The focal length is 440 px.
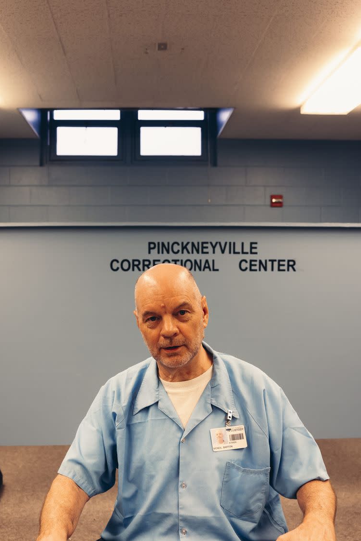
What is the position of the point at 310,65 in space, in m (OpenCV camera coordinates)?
(0.87, -1.37, 3.09)

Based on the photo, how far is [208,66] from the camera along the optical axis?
10.1ft

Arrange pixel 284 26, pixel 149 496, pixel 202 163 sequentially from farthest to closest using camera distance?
pixel 202 163 > pixel 284 26 > pixel 149 496

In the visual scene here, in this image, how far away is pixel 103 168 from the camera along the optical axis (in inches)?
172

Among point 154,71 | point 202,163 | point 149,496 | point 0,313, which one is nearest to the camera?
point 149,496

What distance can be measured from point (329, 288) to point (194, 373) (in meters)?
1.44

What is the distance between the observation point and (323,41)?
2780mm

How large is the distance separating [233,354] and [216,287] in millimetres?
359

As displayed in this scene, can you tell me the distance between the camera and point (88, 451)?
1.03 metres

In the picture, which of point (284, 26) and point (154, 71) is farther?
point (154, 71)

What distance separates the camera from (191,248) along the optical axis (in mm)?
2302

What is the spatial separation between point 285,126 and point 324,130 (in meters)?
0.40

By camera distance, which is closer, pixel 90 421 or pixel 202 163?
pixel 90 421

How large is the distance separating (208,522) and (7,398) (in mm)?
1553

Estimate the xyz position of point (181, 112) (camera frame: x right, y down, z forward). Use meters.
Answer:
(0.00, -1.59, 4.57)

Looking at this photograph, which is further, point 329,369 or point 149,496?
point 329,369

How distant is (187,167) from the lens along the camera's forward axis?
14.5ft

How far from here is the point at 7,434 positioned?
219cm

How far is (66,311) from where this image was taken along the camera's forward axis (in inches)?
88.4

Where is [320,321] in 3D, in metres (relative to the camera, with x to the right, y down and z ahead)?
(0.74, 0.27, 2.35)

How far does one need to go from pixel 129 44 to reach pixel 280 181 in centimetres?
224

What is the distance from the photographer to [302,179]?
4539mm

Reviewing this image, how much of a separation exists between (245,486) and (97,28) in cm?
252
